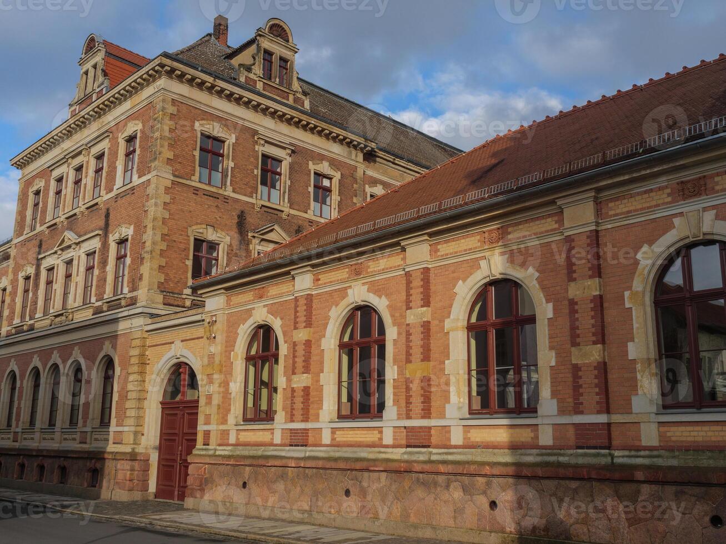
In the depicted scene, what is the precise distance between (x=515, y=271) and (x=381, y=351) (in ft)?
12.9

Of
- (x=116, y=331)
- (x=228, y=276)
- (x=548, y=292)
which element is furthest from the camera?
(x=116, y=331)

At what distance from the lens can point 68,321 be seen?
91.0ft

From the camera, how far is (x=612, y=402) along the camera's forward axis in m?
11.5

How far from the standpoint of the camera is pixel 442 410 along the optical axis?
14.0 metres

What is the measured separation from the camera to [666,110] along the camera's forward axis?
13.4 m

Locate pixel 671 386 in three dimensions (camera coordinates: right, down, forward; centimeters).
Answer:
(474, 176, 1104)

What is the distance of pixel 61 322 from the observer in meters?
28.2

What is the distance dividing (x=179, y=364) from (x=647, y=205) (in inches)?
616

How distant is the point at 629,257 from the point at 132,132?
65.2 ft

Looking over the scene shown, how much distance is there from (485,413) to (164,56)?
697 inches

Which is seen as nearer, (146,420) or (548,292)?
(548,292)

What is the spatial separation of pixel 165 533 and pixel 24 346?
739 inches

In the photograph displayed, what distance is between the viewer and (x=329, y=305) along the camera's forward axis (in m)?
17.0

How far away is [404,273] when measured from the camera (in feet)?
50.4

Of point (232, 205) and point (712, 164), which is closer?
point (712, 164)

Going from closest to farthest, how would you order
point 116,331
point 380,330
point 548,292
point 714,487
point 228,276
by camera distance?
point 714,487, point 548,292, point 380,330, point 228,276, point 116,331

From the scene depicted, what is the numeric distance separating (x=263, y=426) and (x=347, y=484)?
11.9ft

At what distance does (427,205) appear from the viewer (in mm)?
15766

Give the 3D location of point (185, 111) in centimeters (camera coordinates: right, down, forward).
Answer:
(-631, -570, 2556)

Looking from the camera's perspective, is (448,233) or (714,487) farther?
(448,233)

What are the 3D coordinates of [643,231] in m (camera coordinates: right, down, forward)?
(4.58, -0.67, 11.72)

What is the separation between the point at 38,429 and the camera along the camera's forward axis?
28297 millimetres
